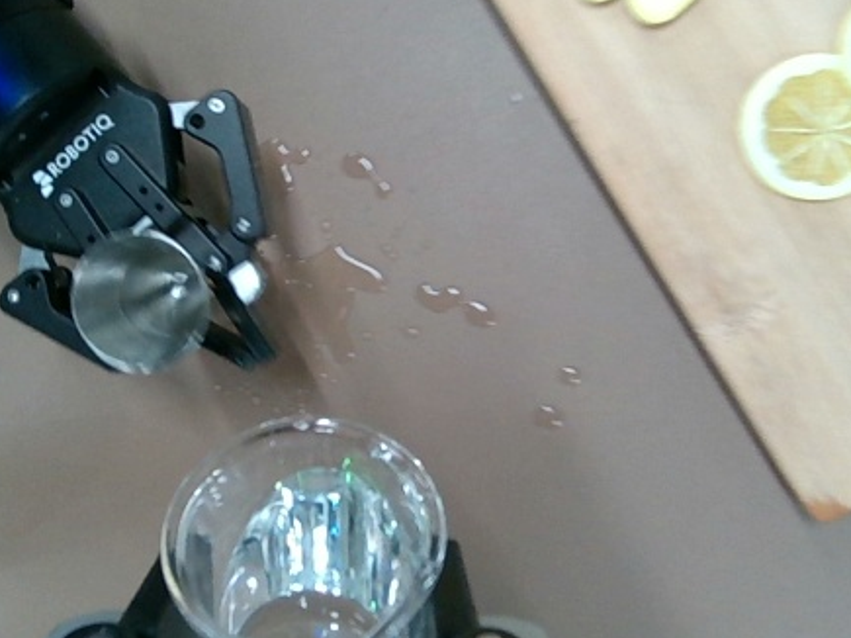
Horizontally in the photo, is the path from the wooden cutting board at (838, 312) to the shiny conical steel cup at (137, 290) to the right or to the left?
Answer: left
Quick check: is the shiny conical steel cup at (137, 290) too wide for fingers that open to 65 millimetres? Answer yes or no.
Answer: no
